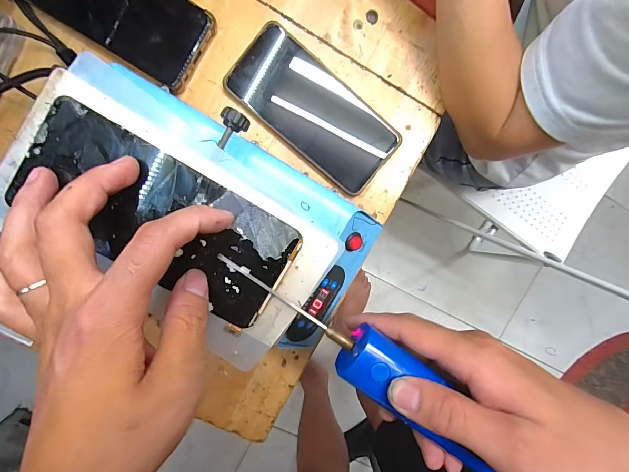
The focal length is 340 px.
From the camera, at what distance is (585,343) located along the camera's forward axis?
1153 mm

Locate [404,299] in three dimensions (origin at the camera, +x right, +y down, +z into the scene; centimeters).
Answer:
(28.8, 20.3, 109.2)

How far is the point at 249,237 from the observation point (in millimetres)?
208

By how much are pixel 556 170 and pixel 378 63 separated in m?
0.326

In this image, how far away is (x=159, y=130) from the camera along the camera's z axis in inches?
7.78

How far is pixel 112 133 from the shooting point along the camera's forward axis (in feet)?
0.635

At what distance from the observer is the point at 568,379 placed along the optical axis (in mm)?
1170

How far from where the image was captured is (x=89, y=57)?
189mm

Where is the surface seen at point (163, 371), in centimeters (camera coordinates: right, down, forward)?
(-7.0, 6.3, 15.9)

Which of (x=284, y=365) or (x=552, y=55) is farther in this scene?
(x=284, y=365)

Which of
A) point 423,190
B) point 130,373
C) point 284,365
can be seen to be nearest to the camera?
point 130,373

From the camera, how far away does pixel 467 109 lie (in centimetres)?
31.4

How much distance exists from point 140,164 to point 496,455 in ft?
0.789

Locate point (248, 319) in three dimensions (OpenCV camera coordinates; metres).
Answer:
(-0.041, 0.053, 0.215)

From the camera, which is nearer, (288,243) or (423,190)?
(288,243)

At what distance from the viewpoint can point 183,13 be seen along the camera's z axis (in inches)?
11.61

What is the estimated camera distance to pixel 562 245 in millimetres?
683

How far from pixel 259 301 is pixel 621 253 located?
1340mm

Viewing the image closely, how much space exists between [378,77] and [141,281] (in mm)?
287

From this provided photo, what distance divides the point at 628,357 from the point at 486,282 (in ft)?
1.899

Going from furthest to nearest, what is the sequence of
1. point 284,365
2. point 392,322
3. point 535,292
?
point 535,292 > point 284,365 > point 392,322

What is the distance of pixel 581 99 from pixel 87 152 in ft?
1.091

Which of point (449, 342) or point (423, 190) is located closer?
point (449, 342)
